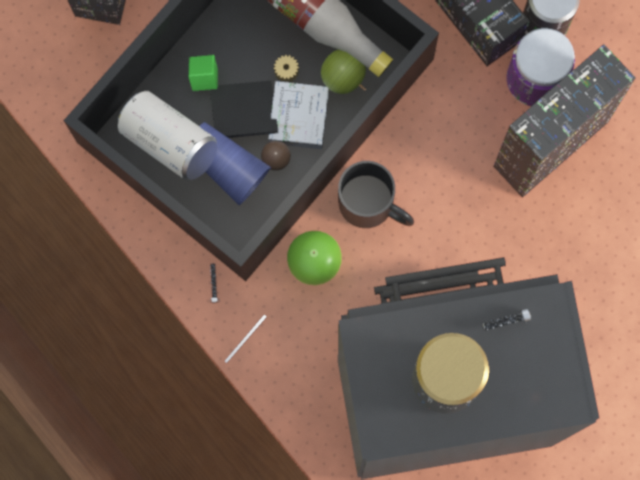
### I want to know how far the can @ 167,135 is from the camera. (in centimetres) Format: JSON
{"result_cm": 216}

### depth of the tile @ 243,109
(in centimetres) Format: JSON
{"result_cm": 229}

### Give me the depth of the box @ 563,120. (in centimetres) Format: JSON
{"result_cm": 208}

